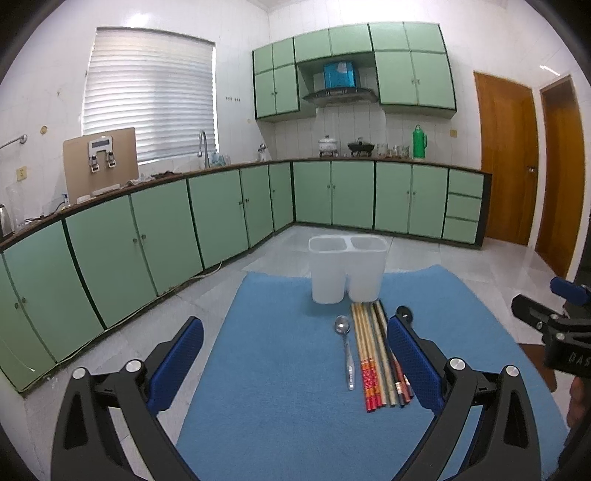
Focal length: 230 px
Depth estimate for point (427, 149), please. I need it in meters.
2.041 m

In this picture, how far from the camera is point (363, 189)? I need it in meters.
2.131 m

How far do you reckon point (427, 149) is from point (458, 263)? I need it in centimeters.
134.4 cm

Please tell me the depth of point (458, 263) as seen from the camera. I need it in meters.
1.533 m

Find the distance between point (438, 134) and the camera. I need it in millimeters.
1906 mm

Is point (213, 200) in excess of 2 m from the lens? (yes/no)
No

